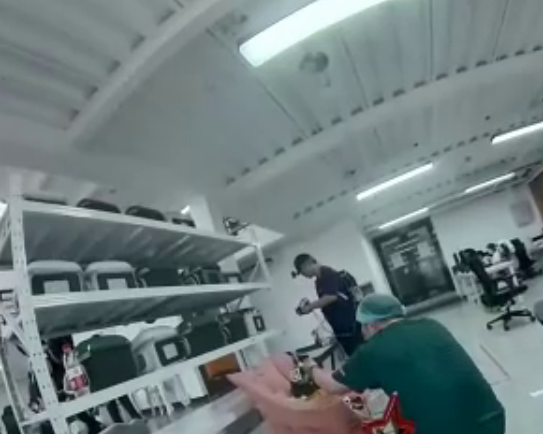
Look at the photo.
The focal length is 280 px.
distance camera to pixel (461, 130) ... 387.4 cm
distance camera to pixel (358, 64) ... 249.1 cm
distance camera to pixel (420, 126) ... 363.7 cm
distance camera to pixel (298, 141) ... 343.3 cm
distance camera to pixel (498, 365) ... 181.2 cm
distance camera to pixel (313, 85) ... 264.8 cm
